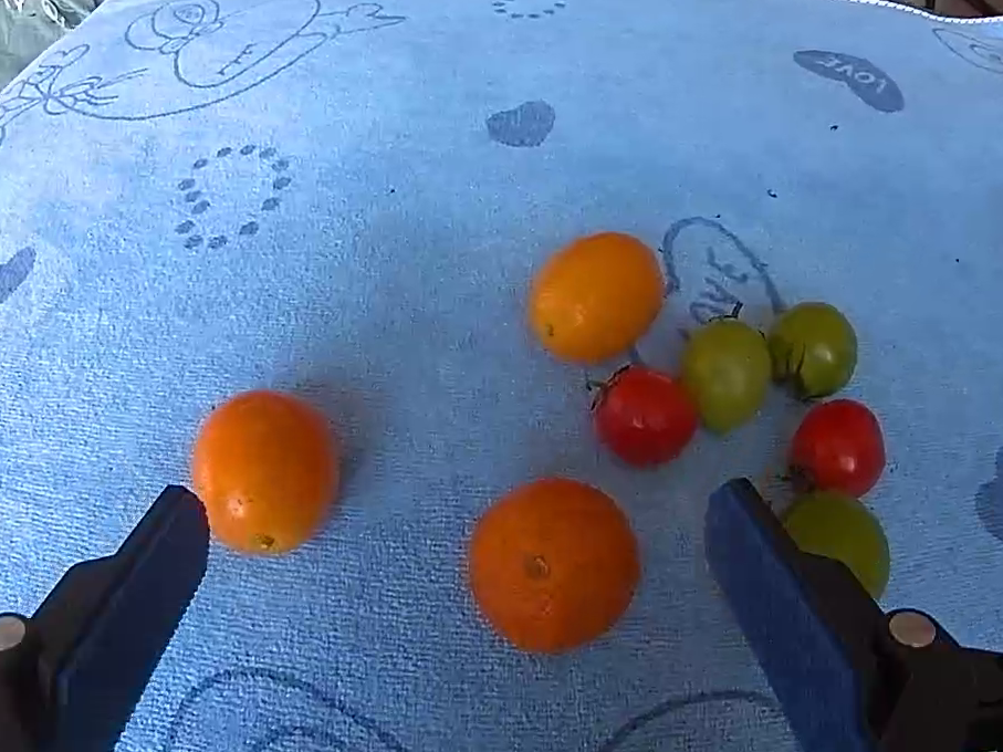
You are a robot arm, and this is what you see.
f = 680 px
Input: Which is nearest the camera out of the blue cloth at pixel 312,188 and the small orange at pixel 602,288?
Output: the small orange
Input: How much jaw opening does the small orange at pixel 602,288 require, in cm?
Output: 4.3 cm
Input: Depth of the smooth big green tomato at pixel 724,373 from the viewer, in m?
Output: 0.178 m
